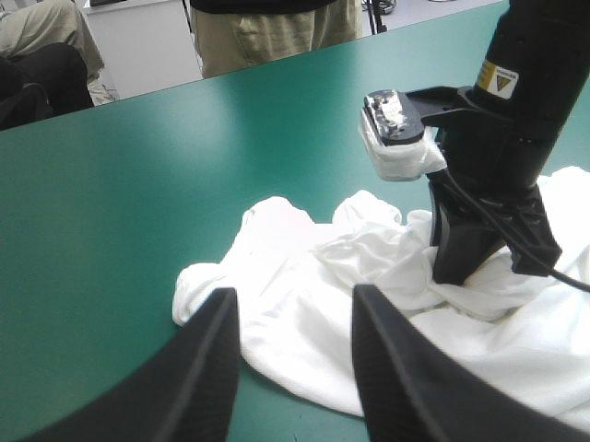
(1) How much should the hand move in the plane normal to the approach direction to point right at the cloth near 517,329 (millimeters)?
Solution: Shift 156 millimeters right and 125 millimeters down.
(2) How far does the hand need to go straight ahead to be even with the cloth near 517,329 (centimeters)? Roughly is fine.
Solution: Approximately 16 centimeters.
